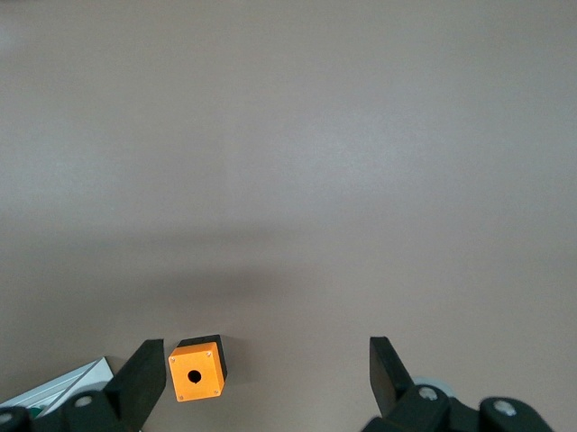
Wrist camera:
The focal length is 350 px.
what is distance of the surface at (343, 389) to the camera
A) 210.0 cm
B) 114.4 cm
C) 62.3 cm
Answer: C) 62.3 cm
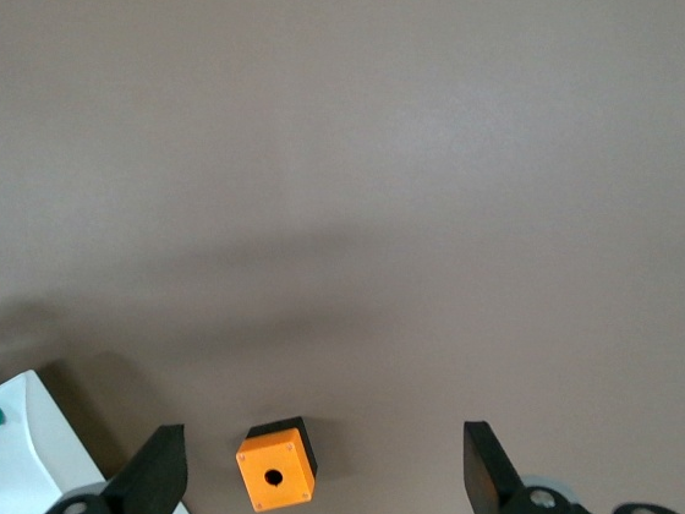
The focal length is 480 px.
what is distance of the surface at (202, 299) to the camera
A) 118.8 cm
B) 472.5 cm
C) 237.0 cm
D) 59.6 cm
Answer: D) 59.6 cm
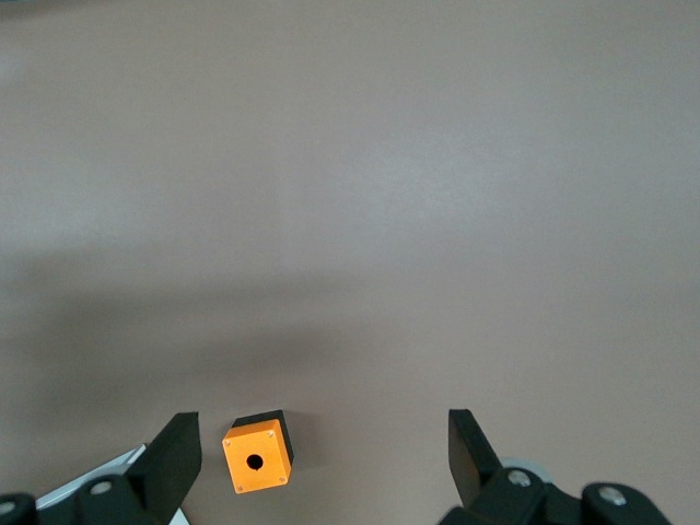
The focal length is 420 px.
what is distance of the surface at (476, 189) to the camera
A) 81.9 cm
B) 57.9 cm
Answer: B) 57.9 cm
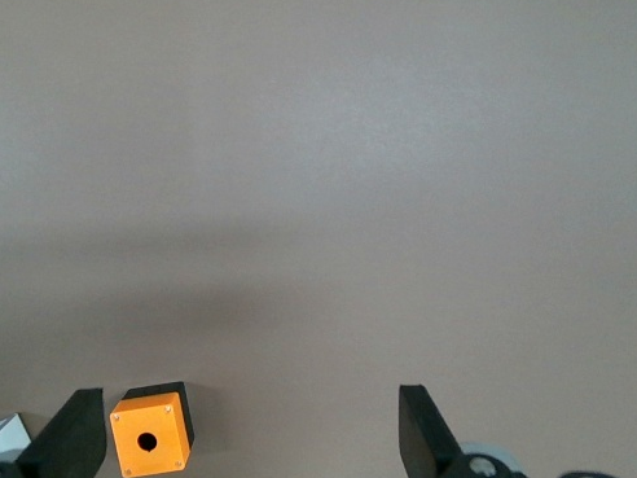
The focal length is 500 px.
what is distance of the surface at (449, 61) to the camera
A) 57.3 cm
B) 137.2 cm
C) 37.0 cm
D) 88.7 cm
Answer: A) 57.3 cm
